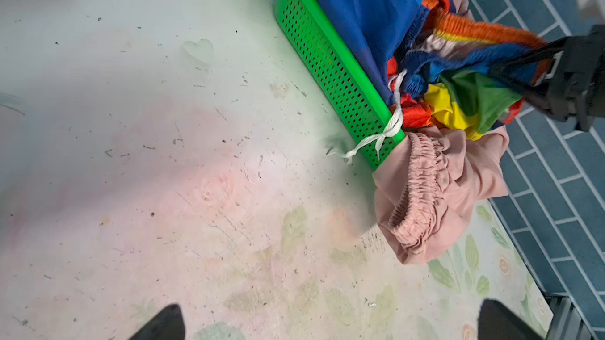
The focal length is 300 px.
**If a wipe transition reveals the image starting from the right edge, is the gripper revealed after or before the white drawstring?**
after

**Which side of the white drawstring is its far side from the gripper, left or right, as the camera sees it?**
right

